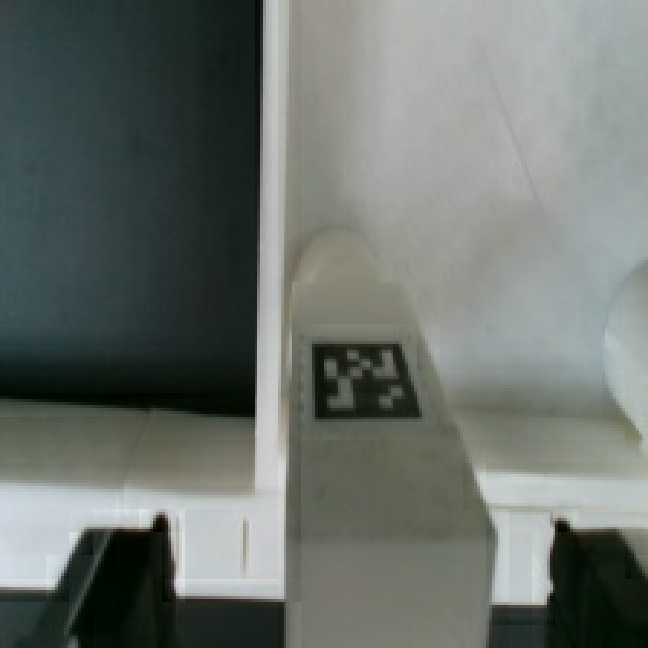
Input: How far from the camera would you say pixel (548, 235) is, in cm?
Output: Approximately 15.7 cm
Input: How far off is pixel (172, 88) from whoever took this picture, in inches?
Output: Approximately 5.4 in
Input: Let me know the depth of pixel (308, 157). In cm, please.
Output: Approximately 14.3 cm
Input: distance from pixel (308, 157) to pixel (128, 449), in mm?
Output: Approximately 77 mm
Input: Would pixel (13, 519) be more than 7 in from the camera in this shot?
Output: No
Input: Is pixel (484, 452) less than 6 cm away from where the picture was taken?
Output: No
